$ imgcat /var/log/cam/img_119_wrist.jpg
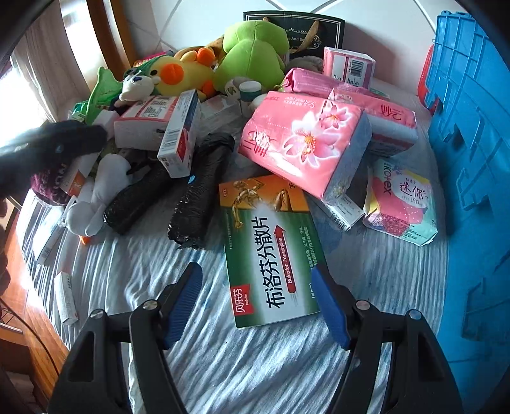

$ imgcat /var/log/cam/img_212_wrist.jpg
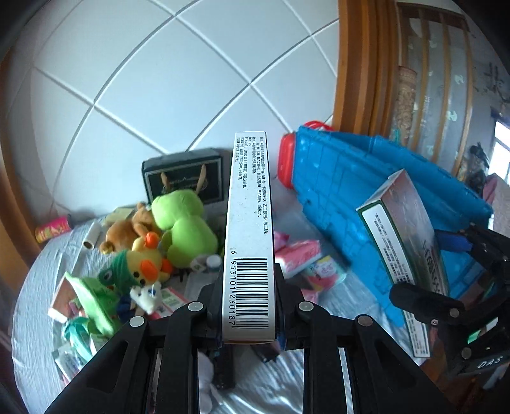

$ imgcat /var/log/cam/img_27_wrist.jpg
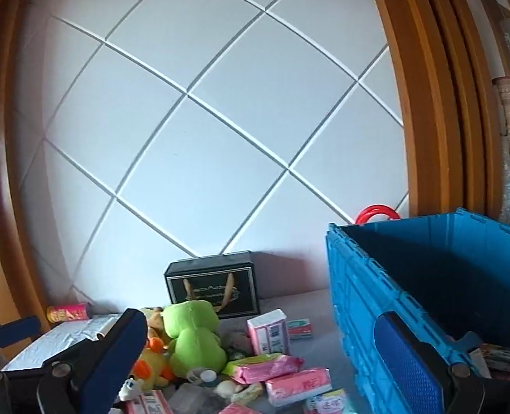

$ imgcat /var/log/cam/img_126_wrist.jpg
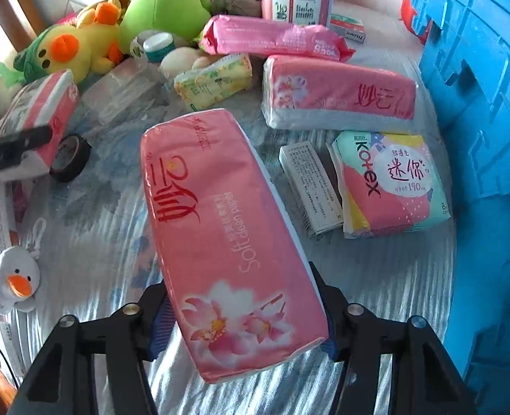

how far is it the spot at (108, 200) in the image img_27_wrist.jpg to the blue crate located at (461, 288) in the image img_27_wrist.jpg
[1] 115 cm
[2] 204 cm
[1]
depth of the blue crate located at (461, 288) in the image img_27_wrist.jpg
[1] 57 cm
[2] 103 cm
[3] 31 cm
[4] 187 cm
[1]
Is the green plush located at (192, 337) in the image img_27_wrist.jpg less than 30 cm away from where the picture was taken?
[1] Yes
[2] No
[2]
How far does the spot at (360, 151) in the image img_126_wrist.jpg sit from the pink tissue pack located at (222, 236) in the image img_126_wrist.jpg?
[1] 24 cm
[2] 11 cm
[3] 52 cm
[2]
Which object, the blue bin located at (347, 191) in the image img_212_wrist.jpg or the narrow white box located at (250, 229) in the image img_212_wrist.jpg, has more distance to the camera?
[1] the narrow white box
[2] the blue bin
[2]
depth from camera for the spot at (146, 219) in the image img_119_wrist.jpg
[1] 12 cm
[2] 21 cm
[2]
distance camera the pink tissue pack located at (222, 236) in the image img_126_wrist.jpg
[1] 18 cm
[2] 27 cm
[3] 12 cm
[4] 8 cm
[4]
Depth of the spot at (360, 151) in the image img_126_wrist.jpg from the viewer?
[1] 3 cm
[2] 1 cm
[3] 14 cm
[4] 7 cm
[3]
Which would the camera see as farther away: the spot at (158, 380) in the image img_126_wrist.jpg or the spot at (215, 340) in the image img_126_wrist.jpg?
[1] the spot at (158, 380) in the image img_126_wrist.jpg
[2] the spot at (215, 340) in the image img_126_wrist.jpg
[1]
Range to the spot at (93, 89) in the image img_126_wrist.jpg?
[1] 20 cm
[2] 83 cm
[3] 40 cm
[1]
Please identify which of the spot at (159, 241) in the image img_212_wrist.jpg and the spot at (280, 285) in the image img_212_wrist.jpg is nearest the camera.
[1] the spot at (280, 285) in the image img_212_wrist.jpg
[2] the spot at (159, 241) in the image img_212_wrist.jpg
[1]
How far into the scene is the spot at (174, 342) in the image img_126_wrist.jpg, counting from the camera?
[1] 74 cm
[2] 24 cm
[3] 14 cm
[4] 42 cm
[3]
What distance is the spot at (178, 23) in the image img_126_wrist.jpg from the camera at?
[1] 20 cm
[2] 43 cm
[1]
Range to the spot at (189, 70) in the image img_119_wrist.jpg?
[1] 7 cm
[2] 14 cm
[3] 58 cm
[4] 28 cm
[4]
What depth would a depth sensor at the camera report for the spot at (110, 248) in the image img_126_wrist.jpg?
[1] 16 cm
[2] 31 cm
[1]
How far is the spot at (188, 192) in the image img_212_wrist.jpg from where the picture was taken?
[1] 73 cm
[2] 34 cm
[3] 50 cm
[3]
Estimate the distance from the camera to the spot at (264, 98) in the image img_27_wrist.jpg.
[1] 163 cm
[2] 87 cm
[2]
